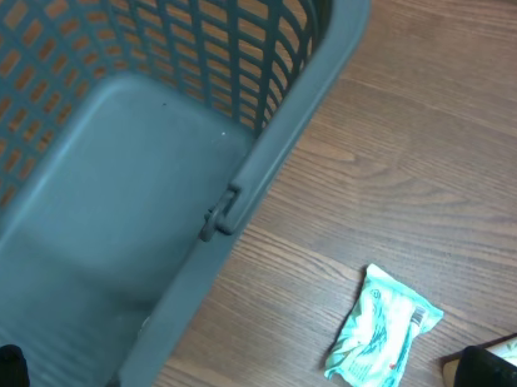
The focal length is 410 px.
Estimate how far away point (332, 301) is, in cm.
43.9
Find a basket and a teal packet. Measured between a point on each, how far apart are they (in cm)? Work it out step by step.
Basket: pixel (65, 130), depth: about 46.6 cm
Teal packet: pixel (391, 316), depth: about 40.4 cm
Difference across the image: about 40.3 cm
Depth difference = 46.6 - 40.4 = 6.2 cm
Straight-line distance = sqrt(difference across the image^2 + depth difference^2) = sqrt(40.3^2 + 6.2^2) = 40.8 cm
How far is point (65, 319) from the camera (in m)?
0.440
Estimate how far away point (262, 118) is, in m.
0.392
